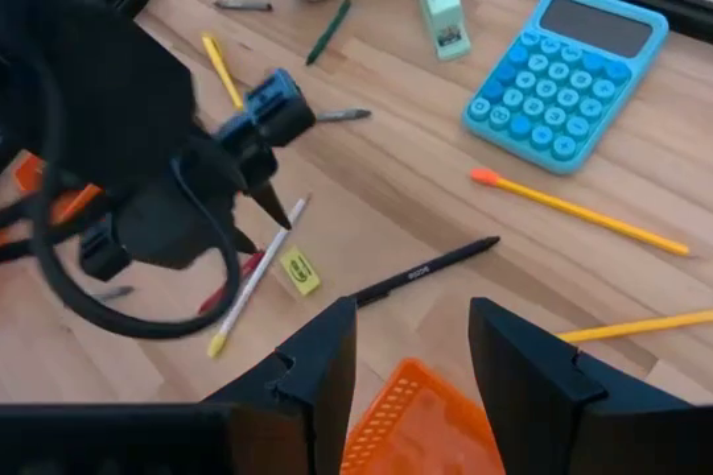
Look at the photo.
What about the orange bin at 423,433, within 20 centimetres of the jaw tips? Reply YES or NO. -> NO
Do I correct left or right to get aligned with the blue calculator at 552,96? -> right
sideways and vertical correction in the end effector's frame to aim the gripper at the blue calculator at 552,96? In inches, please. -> right 5.4 inches and up 1.7 inches
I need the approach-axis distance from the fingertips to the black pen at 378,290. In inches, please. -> around 9.2 inches
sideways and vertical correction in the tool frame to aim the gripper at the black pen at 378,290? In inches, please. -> left 0.3 inches and down 4.5 inches
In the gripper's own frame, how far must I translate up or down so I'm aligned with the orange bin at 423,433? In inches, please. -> down 7.8 inches
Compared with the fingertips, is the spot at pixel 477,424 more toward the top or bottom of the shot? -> bottom
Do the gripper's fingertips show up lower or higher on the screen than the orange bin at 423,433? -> higher
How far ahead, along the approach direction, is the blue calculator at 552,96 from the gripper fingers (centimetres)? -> around 27.8 centimetres
